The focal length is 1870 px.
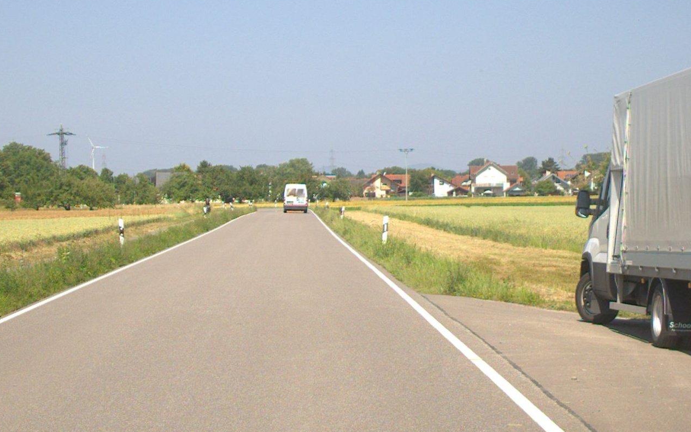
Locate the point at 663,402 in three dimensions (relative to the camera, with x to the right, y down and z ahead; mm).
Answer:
(2363, 1373, 13975)

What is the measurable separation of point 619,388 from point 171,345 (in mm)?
5629

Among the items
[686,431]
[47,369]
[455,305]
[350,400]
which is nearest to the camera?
[686,431]

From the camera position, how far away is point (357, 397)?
13.9 m

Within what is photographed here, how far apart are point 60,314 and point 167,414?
12235 millimetres

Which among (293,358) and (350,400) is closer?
(350,400)

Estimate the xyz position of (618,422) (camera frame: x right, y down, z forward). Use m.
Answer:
(1.81, 1.36, 12.49)

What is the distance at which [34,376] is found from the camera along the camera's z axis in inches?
623

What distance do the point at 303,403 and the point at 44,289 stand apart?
1591 centimetres

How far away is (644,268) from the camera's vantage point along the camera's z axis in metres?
21.1

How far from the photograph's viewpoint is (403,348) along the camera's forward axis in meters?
18.1

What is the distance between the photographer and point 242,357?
1701 cm

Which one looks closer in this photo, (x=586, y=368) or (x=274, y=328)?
(x=586, y=368)

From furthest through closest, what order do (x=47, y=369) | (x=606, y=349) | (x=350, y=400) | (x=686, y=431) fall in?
(x=606, y=349)
(x=47, y=369)
(x=350, y=400)
(x=686, y=431)

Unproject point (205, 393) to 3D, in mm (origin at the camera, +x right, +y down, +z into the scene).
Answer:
(-1046, 1319, 13931)

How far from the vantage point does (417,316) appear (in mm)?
22904

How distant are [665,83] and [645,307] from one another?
252 centimetres

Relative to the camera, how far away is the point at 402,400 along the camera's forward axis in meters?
13.7

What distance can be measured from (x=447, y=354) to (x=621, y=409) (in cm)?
436

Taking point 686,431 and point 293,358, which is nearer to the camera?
point 686,431

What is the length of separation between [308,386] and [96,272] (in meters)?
20.9

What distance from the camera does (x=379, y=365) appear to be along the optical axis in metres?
16.4

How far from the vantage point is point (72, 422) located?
490 inches
